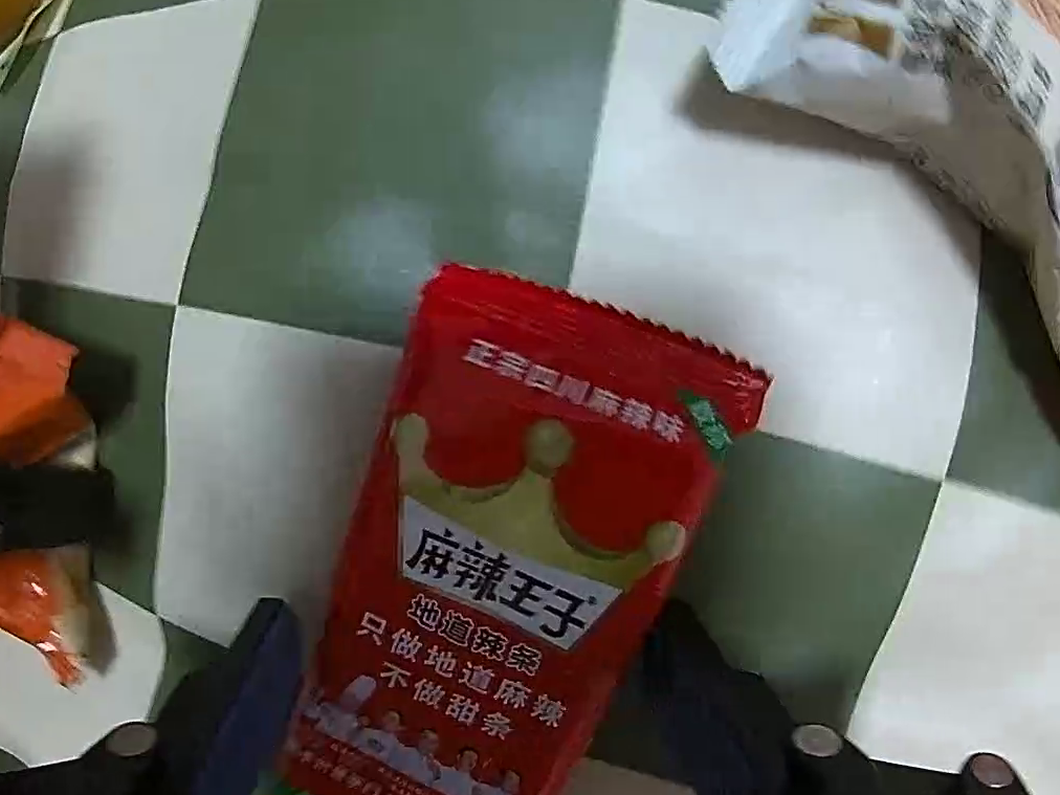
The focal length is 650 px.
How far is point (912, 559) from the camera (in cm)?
8.8
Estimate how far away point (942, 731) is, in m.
0.09
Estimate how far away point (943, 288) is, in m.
0.09
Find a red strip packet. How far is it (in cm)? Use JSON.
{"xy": [529, 570], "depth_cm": 9.0}
